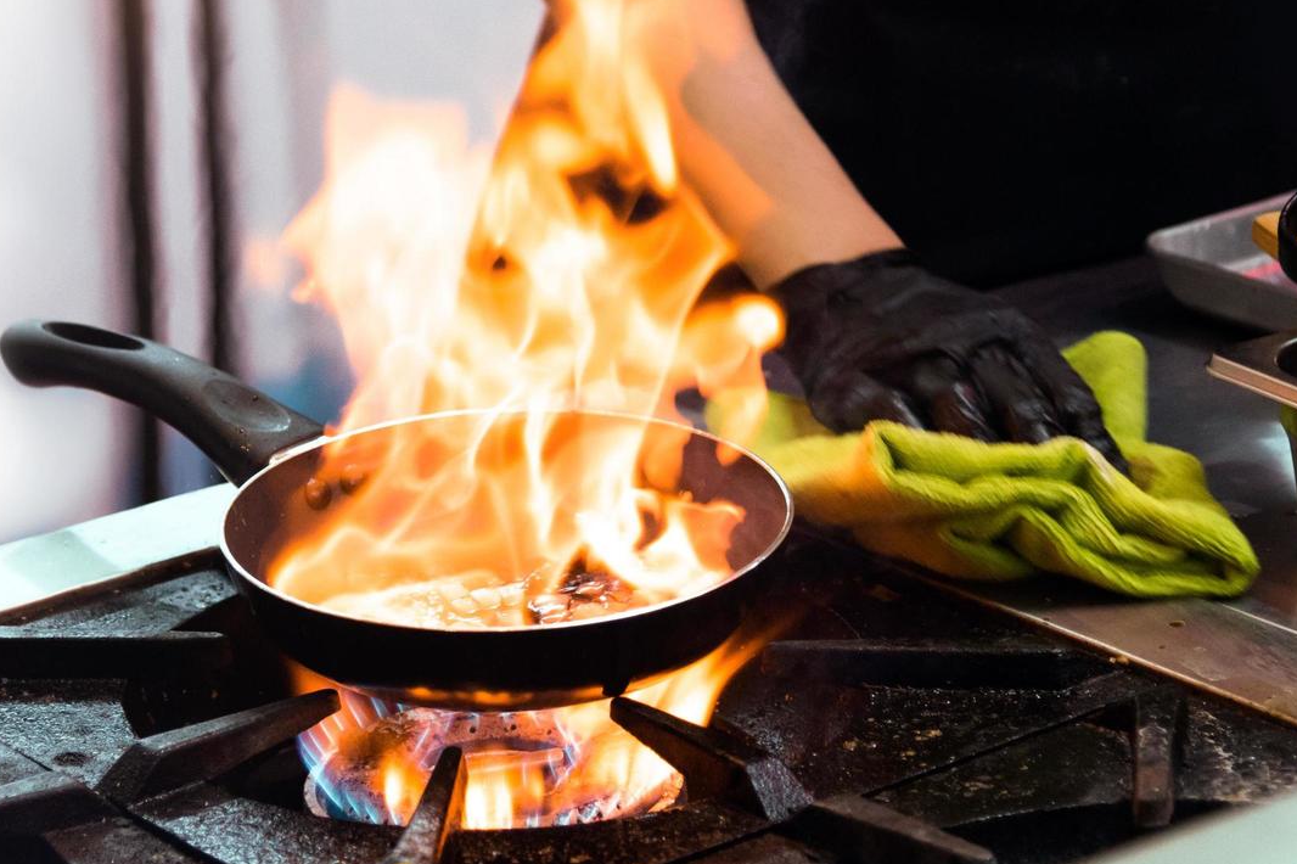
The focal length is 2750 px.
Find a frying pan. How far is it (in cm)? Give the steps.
Pixel: (298, 506)
Opposite edges: (0, 348), (712, 646)
Size in pixels = √((712 − 0)² + (646 − 348)²) = 772 px
True size ≈ 33.0 cm
Depth = focal length × true size / size in pixels = 2750 × 33.0 / 772 = 117.6 cm
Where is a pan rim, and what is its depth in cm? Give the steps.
Pixel: (509, 627)
Opposite edges: (220, 538), (792, 514)
Size in pixels = √((792 − 220)² + (538 − 514)²) = 573 px
True size ≈ 24.0 cm
Depth = focal length × true size / size in pixels = 2750 × 24.0 / 573 = 115.2 cm
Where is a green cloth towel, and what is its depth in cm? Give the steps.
Pixel: (1020, 494)
Opposite edges: (708, 425), (1237, 529)
Size in pixels = √((1237 − 708)² + (529 − 425)²) = 539 px
True size ≈ 23.3 cm
Depth = focal length × true size / size in pixels = 2750 × 23.3 / 539 = 118.9 cm
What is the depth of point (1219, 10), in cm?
169.1
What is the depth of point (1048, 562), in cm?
118.5
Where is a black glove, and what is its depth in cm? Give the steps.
Pixel: (928, 354)
Opposite edges: (773, 292), (1123, 460)
Size in pixels = √((1123 − 773)² + (460 − 292)²) = 388 px
True size ≈ 18.4 cm
Depth = focal length × true size / size in pixels = 2750 × 18.4 / 388 = 130.4 cm
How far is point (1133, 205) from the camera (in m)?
1.667
